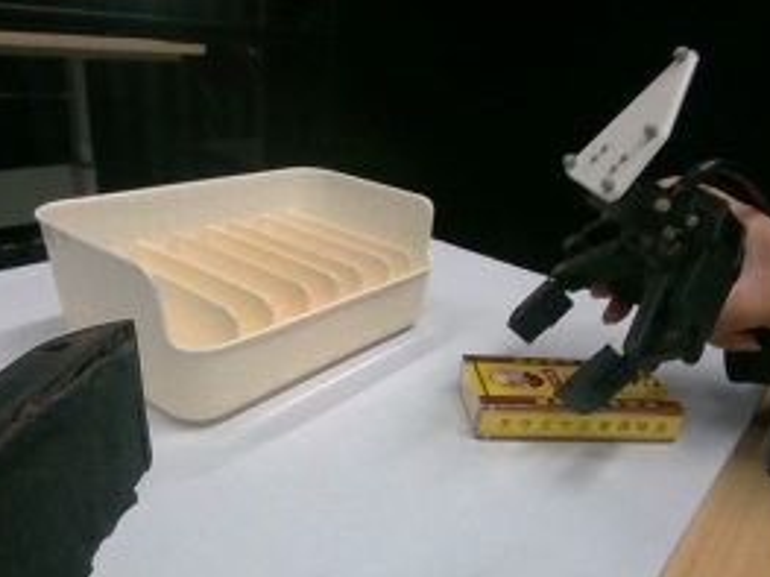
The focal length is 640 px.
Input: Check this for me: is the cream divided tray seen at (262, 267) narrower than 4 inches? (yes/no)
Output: No
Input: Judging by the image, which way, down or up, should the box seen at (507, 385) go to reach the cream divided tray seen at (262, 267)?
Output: Up
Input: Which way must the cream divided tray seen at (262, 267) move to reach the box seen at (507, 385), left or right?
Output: Right
